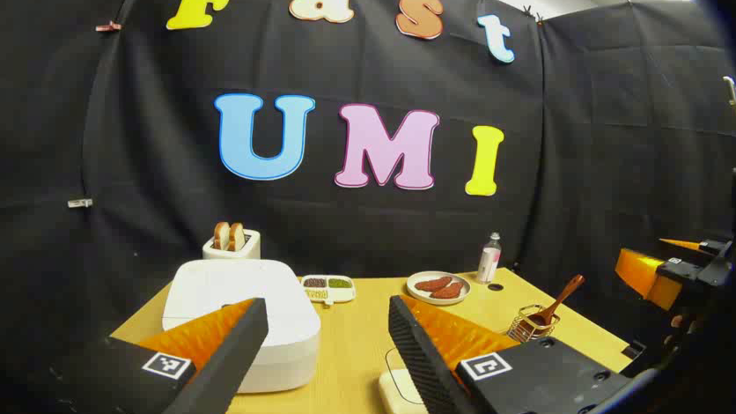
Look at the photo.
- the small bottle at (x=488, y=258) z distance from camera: 84.5 cm
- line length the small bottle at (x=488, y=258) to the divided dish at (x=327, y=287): 51.0 cm
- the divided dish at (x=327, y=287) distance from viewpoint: 79.1 cm
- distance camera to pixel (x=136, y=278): 77.4 cm
